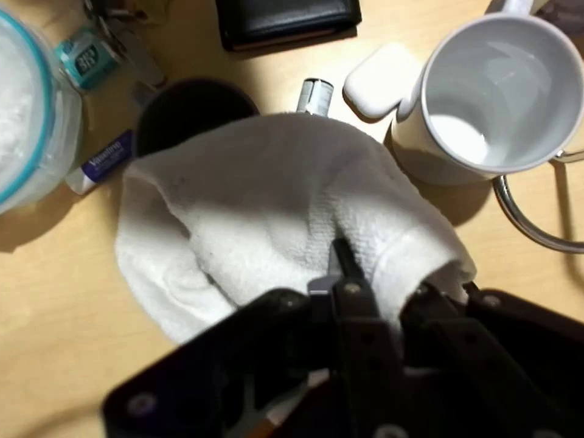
Prompt: What's the camera's distance to the wallet? If it isn't there, say "absent".
Response: 36.0 centimetres

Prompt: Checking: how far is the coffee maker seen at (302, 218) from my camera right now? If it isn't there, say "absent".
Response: absent

Prompt: What's the spatial distance between the surface at (42, 165) and the surface at (47, 294)?
Response: 13.1 centimetres

Prompt: In this picture, how far from the camera is the towel seen at (260, 201)? If it isn't there, say "absent".
Response: 18.0 centimetres

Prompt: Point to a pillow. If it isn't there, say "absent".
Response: absent

Prompt: Camera distance of the surface at (28, 216)?
Response: 38.2 centimetres

Prompt: Point to the pale wooden table. If it isn't there, say "absent".
Response: (47, 316)

Prompt: Where in the image do you see the smooth pale mug, and how far from the camera (in cm)? If it isn't there, say "absent".
Response: (491, 104), 33.2 centimetres

